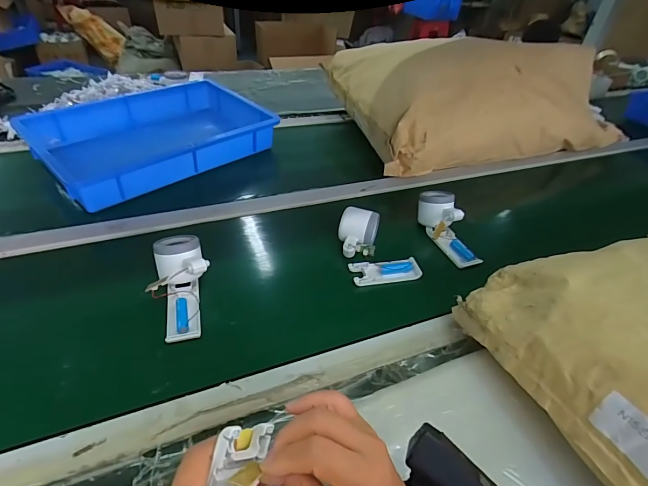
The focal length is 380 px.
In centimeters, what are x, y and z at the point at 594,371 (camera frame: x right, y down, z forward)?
(23.8, 11.3, 32.9)

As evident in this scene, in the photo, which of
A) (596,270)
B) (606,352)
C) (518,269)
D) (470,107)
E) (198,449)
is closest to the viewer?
(198,449)

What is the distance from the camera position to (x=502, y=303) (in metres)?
0.421

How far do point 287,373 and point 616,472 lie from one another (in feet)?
1.018

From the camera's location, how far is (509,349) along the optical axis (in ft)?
1.306

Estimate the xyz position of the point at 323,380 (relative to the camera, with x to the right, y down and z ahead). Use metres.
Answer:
(0.000, 0.155, 0.421)

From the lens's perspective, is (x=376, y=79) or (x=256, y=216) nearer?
(x=256, y=216)

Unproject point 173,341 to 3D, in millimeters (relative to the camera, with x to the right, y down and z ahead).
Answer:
(-179, 117, 445)

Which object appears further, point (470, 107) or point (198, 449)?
point (470, 107)

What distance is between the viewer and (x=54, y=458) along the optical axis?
0.344 meters

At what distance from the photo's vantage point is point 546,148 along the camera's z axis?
85.9 centimetres

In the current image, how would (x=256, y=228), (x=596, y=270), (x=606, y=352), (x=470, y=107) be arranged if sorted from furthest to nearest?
(x=470, y=107) > (x=256, y=228) > (x=596, y=270) > (x=606, y=352)

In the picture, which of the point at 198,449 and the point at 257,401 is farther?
the point at 257,401

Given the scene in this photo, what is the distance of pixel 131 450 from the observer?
0.353 metres

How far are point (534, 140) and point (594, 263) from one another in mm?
525

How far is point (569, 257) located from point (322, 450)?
33.9 centimetres

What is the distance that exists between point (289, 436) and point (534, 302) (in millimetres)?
289

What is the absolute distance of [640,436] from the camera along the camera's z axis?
30.3 cm

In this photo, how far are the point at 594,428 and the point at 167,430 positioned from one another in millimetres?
394

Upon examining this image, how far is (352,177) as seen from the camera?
77.7cm

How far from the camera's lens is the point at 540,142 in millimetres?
828

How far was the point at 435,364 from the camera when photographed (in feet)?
1.467

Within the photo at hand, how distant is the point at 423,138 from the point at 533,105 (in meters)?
0.272
